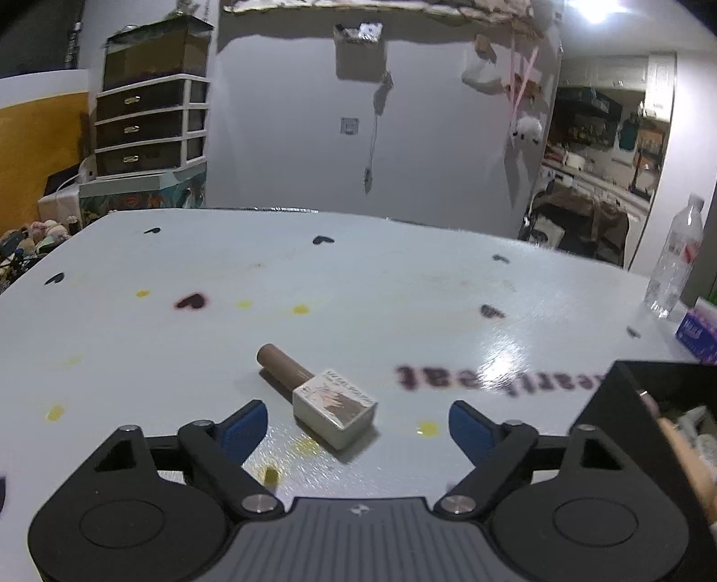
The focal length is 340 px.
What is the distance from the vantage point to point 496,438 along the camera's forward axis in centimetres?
9.4

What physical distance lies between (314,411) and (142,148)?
0.96 metres

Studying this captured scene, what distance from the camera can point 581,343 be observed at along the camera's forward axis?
0.30 metres

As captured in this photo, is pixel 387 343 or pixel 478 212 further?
pixel 478 212

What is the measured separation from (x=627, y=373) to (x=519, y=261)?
344mm

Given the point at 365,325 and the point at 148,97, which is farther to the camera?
the point at 148,97

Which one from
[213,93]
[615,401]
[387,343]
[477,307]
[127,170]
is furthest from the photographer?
[213,93]

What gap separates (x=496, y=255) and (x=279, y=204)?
0.81m

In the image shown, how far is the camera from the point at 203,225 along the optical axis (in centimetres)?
44.4

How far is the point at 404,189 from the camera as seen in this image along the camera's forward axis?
1.07 m

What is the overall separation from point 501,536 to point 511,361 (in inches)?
9.43

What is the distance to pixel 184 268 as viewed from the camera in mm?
332

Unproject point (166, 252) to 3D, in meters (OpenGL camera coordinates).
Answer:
(-0.232, 0.052, -0.361)

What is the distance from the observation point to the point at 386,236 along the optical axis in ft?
1.53

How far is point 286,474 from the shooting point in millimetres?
154

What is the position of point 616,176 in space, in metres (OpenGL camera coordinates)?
(2.128, 1.035, -2.085)

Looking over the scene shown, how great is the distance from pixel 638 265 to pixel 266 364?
2.13 m

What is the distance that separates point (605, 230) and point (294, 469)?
1.32 meters

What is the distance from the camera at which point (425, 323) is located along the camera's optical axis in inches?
11.53

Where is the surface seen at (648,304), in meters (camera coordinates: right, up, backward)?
(0.513, -0.007, -0.433)

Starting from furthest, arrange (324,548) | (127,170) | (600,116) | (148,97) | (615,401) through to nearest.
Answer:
(600,116) > (127,170) > (148,97) > (615,401) > (324,548)

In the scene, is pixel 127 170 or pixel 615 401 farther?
pixel 127 170

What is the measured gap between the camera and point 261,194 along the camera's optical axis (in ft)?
3.54
